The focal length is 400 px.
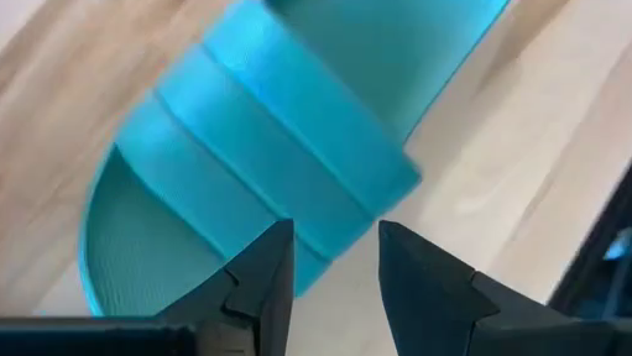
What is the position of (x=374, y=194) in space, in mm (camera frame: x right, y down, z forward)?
(21, 6, 144)

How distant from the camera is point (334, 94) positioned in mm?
133

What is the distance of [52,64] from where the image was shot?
6.44 inches

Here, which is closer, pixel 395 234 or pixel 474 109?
pixel 395 234

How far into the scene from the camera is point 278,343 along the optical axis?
82 millimetres

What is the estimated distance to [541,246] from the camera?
0.827 feet

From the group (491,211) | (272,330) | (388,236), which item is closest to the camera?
(272,330)

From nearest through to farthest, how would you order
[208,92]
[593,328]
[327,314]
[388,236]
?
1. [593,328]
2. [388,236]
3. [208,92]
4. [327,314]

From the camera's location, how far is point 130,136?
140 mm

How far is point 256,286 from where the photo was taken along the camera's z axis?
2.66 inches

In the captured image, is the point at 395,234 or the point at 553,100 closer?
the point at 395,234

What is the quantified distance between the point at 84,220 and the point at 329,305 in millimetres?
125

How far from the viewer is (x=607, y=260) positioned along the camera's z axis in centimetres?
27.0

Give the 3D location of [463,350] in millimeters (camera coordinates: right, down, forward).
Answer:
(23, 27, 63)

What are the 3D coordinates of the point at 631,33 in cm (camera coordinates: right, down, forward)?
(20.3, -9.3, 25.9)

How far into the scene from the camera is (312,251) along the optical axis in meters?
0.147

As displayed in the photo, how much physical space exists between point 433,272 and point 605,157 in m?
0.251

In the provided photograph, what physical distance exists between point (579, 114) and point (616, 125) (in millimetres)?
33

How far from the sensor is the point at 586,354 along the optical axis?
1.58 inches

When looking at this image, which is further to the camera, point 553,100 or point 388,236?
point 553,100

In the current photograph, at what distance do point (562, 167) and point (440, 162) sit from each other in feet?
0.288

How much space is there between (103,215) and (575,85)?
0.890ft

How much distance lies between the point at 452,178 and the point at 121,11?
186 mm
